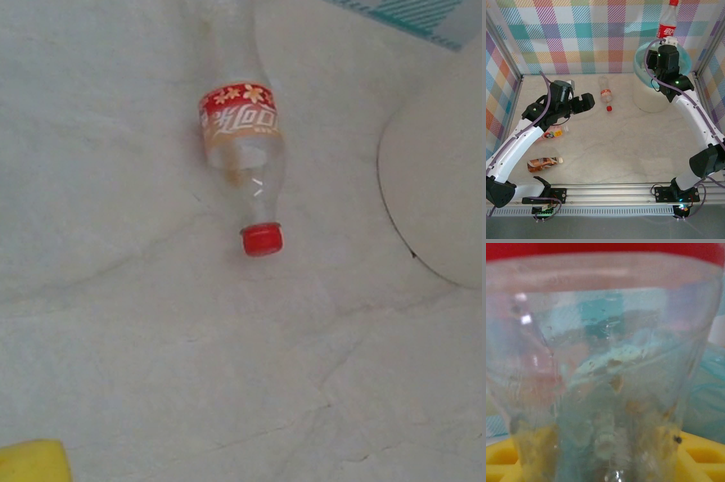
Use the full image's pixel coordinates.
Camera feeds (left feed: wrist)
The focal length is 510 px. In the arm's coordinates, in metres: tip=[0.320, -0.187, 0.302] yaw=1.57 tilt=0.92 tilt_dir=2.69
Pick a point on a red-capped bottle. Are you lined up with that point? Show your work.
Red-capped bottle: at (241, 126)
Where the gripper would land if lowered straight down: (83, 460)
Offset right in the image ≈ 0.070 m
Offset up in the image ≈ 0.234 m
Image right, in the arm's axes = (cos(yaw), sin(yaw)) = (cos(1.57), sin(1.57)) = (0.001, 1.000)
Image up, in the arm's axes = (-sin(yaw), cos(yaw)) = (-1.000, 0.001)
Move = offset right * image right + offset up * image up = 0.070 * (0.001, 1.000) + 0.234 * (-1.000, 0.001) = (-0.234, 0.070) m
New position = tip + move = (0.320, -0.187) + (-0.234, 0.070) = (0.086, -0.117) m
Distance to move = sqrt((-0.234)^2 + 0.070^2) = 0.244 m
Lined up (within 0.02 m)? 0.244 >= 0.02, so no
